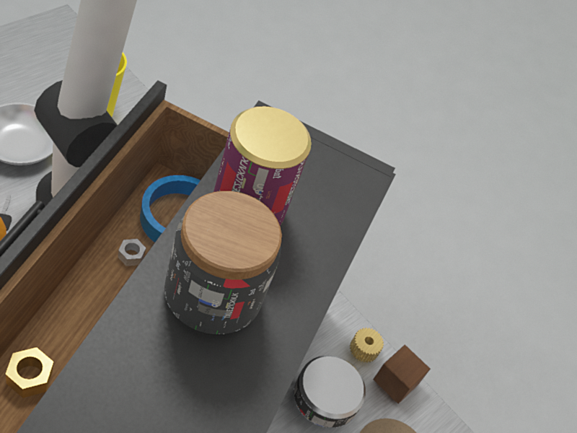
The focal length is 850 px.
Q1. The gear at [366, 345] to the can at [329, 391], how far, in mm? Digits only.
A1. 96

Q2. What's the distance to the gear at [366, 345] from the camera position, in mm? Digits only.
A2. 1097

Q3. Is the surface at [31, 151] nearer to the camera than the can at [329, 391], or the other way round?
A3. can at [329, 391]

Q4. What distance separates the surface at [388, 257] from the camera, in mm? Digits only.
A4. 2085

